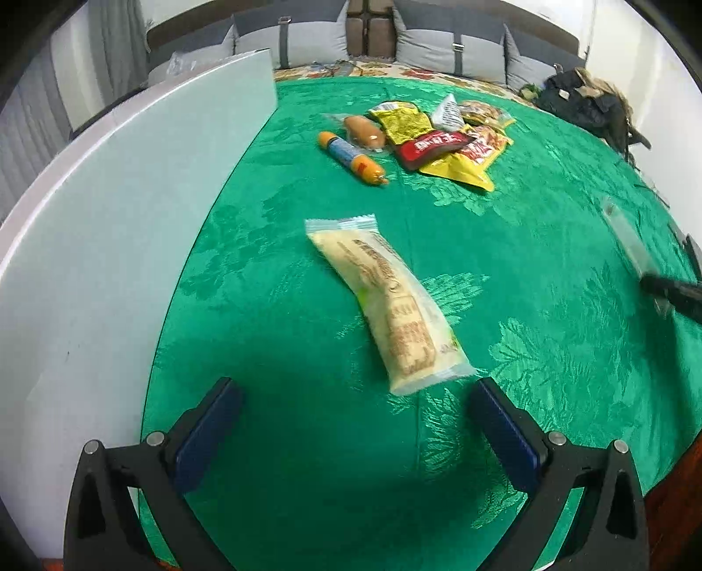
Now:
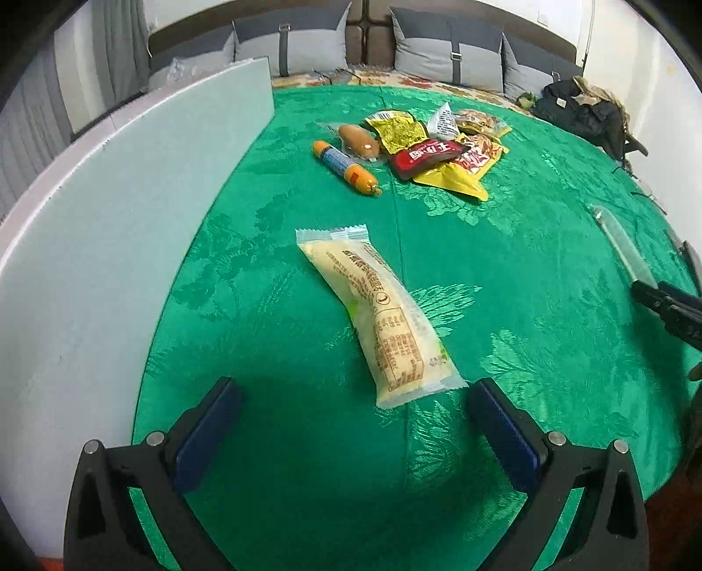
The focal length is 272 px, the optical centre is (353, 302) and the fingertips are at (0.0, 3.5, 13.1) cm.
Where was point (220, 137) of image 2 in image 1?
[224, 129]
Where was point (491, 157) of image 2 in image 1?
[496, 148]
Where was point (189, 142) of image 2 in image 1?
[196, 133]
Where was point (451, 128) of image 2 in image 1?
[456, 119]
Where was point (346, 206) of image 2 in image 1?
[354, 196]
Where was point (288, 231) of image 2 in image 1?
[296, 221]
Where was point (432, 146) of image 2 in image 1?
[438, 137]
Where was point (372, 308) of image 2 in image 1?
[384, 297]
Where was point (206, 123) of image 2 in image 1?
[209, 116]
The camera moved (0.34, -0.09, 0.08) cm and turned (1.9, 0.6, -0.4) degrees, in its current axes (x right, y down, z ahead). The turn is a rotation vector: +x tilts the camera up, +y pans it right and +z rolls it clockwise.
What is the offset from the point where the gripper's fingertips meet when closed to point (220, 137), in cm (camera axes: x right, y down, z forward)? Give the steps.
Same point in image 1: (224, 129)
Lens distortion: too large to triangulate
Depth by eye ≈ 18.6 cm
Right of the camera ≈ -11.8 cm
Down from the camera ≈ -14.6 cm
From the fingertips = (right, down, depth) − fingertips = (-11.8, -14.6, 18.6) − (0.0, 3.5, 13.1) = (-11.8, -18.1, 5.5) cm
Between the fingers? no
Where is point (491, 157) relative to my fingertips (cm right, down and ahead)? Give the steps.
Same point in image 1: (496, 148)
Lens distortion: too large to triangulate
Depth by eye ≈ 22.4 cm
Right of the camera ≈ 14.2 cm
Down from the camera ≈ -14.9 cm
From the fingertips = (right, down, depth) − fingertips = (14.2, -14.9, 22.4) − (0.0, 3.5, 13.1) = (14.2, -18.4, 9.3) cm
Between the fingers? no
